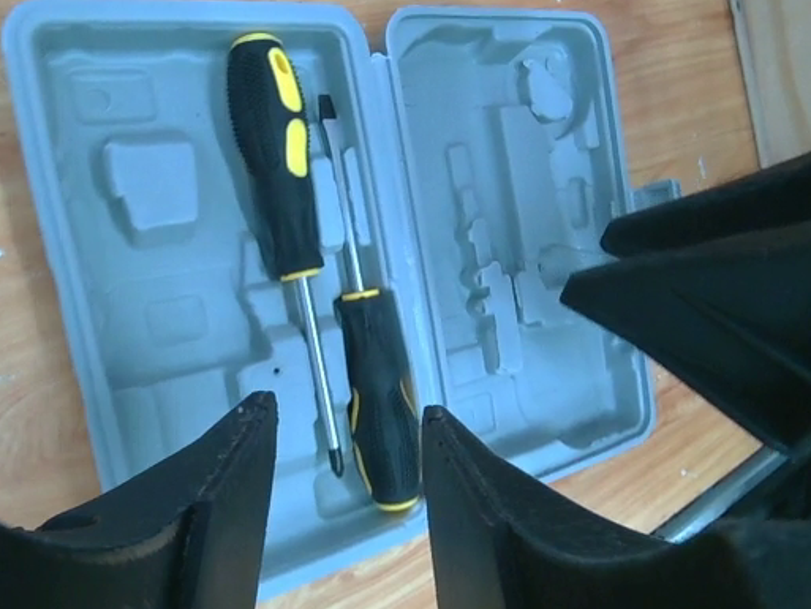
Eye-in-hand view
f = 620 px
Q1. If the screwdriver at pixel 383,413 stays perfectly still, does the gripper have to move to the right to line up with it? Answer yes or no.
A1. Yes.

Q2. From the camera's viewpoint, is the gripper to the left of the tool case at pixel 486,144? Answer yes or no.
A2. Yes.

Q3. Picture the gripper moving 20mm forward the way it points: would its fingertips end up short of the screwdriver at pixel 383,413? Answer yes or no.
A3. Yes.

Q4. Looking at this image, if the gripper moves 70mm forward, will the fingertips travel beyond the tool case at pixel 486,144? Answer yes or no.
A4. No.

